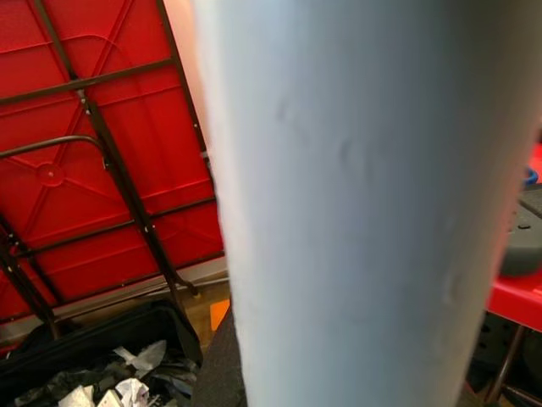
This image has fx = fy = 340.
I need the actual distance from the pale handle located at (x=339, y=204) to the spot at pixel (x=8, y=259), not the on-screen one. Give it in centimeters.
Roughly 107.3 cm.
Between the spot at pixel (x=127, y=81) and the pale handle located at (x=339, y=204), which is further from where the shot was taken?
The spot at pixel (x=127, y=81).
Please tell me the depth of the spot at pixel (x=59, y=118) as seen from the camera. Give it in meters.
Roughly 0.801 m.
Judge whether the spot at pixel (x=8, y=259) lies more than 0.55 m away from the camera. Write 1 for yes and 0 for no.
1
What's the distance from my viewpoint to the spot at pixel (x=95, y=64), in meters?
Roughly 0.772 m.
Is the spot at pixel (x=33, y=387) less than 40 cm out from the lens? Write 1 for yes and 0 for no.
0
